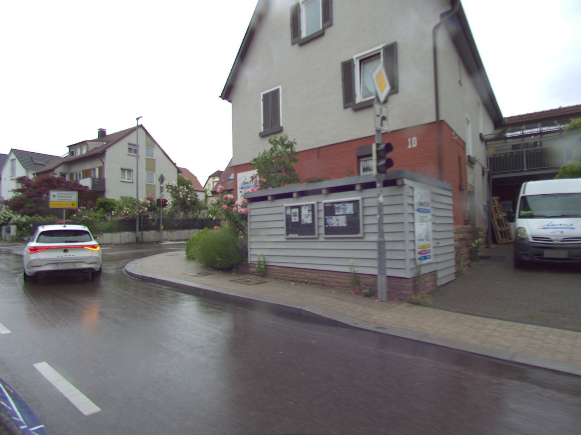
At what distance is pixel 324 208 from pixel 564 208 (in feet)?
25.3

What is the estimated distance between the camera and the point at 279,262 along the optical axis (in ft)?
29.2

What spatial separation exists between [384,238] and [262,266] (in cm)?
358

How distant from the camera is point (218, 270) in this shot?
10.4 m

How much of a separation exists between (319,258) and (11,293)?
6650mm

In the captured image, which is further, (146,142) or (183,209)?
(146,142)

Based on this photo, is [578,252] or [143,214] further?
[143,214]

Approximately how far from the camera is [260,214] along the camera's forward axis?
30.7 feet

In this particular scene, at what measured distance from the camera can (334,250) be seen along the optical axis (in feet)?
25.6

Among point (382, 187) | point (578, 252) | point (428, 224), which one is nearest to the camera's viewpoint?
point (382, 187)

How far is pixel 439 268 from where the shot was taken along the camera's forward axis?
7852 mm

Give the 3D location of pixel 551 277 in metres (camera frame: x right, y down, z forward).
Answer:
(6.31, 1.40, 8.67)

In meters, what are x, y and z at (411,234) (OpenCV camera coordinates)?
(2.27, 0.30, 6.72)

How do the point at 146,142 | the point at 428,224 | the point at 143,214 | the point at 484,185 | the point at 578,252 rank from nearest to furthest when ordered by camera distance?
1. the point at 428,224
2. the point at 578,252
3. the point at 484,185
4. the point at 143,214
5. the point at 146,142

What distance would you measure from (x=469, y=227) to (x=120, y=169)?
33.5 metres

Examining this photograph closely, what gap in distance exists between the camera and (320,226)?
316 inches

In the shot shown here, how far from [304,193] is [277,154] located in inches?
105

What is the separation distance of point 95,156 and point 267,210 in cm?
3242

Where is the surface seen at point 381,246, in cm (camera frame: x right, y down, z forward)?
(174, 54, 691)

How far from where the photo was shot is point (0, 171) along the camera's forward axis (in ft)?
154

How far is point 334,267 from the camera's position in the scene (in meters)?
7.76

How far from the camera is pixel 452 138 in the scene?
10.0m

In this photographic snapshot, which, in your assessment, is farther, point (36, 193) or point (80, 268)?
point (36, 193)
